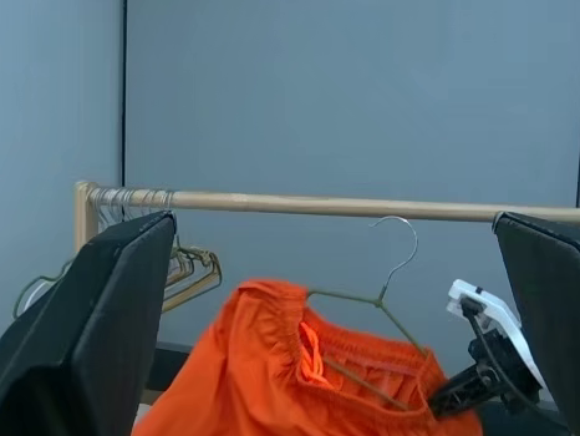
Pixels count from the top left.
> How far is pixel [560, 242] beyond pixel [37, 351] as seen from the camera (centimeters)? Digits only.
2.0
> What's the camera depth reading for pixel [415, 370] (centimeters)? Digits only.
45.4
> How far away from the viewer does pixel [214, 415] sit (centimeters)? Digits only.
42.3
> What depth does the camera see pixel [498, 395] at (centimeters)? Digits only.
44.1
